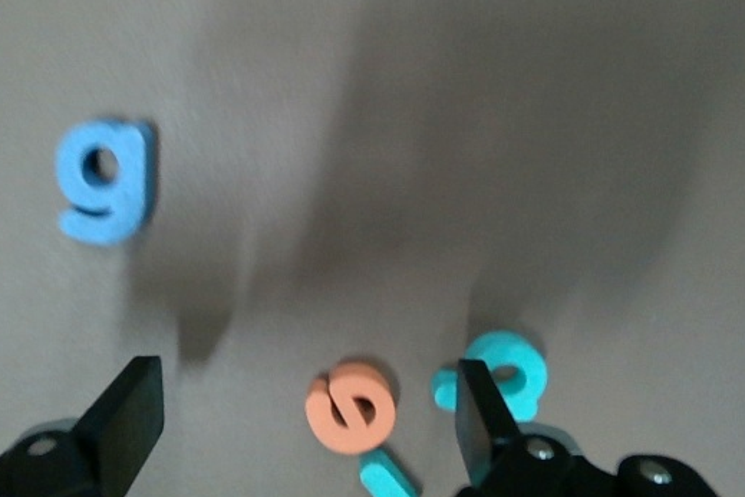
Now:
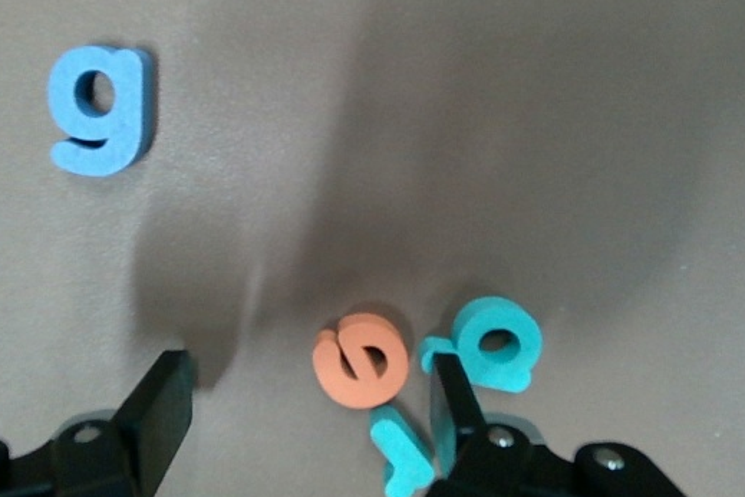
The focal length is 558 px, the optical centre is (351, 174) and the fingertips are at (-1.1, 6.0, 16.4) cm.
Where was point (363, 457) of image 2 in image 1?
out of view
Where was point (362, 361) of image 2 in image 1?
[352, 410]
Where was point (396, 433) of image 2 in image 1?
[385, 475]
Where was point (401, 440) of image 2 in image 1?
[389, 482]
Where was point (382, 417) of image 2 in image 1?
[371, 461]
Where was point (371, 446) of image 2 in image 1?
[361, 488]
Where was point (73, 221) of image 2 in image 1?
[81, 283]
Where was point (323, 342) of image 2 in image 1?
[315, 392]
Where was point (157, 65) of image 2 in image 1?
[158, 136]
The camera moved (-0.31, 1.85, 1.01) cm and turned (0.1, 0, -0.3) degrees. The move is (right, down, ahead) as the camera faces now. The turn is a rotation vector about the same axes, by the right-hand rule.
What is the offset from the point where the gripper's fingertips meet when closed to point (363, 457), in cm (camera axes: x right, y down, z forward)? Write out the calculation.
In image 1: out of view, so can't triangulate
Estimated depth ≈ 16.6 cm
Right of the camera = (x - centre x) * depth / focal length = (363 - 351) * 16.6 / 558 = 0.4 cm
Down from the camera = (y - centre y) * depth / focal length = (457 - 174) * 16.6 / 558 = 8.4 cm
Offset = (right, down, depth) - fingertips = (0.4, 8.4, 16.6) - (-1.1, 6.0, 16.4) = (1.5, 2.4, 0.2) cm
Between the fingers? no
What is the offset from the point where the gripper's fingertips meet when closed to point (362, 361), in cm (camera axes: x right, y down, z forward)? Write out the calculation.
In image 1: (352, 410)
Lens distortion: small
Without the rotation = (352, 410) rotated by (-0.1, 0, 0.3) degrees = (351, 411)
Shift in y = 411 - 361 = 50 px
Pixels from centre = 411 - 174 = 237 px
Depth = (focal length * move down - pixels from centre * move ahead) / shift = (558 * 1.85 - 237 * 1.01) / 50 = (1032.3 - 239.37) / 50 = 792.93 / 50 = 15.9 cm
Right of the camera = (x - centre x) * depth / focal length = (362 - 351) * 15.9 / 558 = 0.3 cm
Down from the camera = (y - centre y) * depth / focal length = (361 - 174) * 15.9 / 558 = 5.3 cm
Offset = (right, down, depth) - fingertips = (0.3, 5.3, 15.9) - (-1.1, 6.0, 16.4) = (1.4, -0.7, -0.5) cm
Between the fingers? yes
